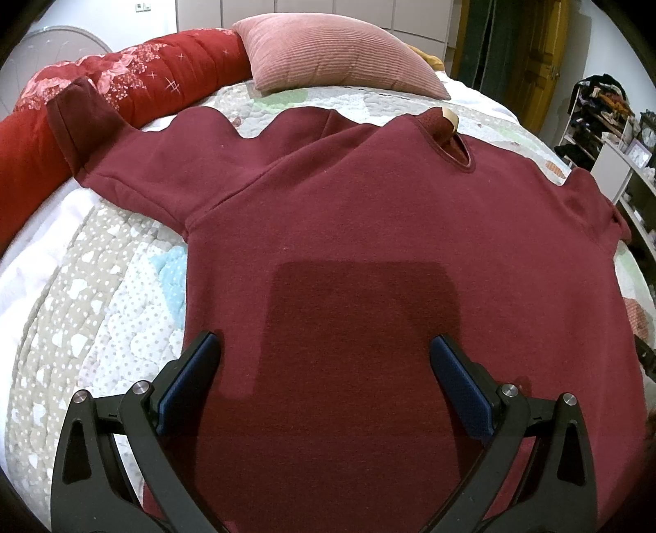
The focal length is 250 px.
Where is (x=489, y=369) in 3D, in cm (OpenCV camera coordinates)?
(7.8, 4.8, 9.4)

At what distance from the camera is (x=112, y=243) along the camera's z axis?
0.449ft

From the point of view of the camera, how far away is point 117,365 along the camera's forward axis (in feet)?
0.289

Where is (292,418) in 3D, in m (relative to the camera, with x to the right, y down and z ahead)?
(-0.012, 0.058, 0.084)

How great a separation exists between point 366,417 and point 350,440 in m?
0.011

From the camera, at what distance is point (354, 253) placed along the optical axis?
0.413ft

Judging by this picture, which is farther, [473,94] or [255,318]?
[473,94]

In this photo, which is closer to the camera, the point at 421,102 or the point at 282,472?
the point at 282,472

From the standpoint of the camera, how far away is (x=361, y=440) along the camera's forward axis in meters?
0.079

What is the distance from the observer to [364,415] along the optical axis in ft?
0.280

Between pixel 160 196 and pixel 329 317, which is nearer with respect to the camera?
pixel 329 317

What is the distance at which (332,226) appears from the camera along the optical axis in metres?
0.135

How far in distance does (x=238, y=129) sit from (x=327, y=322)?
10.21 inches

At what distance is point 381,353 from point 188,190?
15.5 centimetres

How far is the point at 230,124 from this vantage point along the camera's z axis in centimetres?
20.0

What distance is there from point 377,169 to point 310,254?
0.255ft

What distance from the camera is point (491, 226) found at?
148 millimetres
